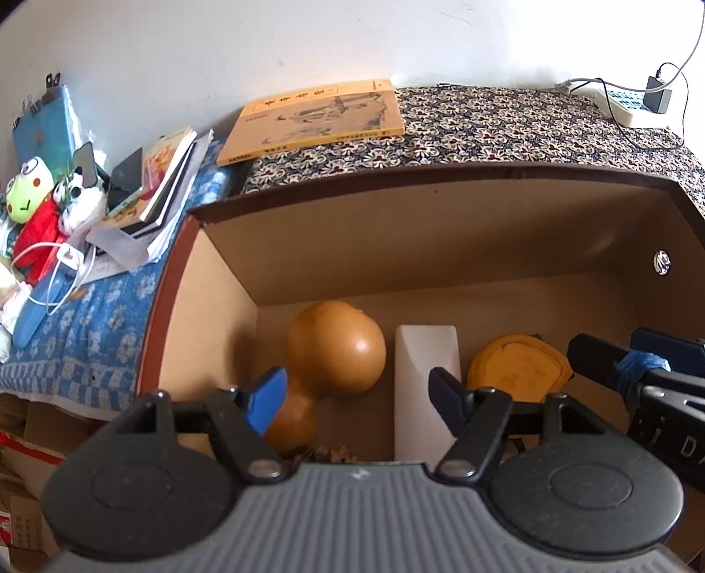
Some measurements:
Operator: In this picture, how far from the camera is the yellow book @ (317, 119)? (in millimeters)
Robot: 395
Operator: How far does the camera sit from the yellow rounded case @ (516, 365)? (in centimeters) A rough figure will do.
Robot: 17
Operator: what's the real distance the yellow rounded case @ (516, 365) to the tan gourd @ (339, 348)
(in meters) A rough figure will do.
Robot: 0.10
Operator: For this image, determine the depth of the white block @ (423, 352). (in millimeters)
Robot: 195
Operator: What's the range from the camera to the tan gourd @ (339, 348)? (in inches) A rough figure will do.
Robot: 7
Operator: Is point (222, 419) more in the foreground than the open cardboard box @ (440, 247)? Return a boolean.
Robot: True
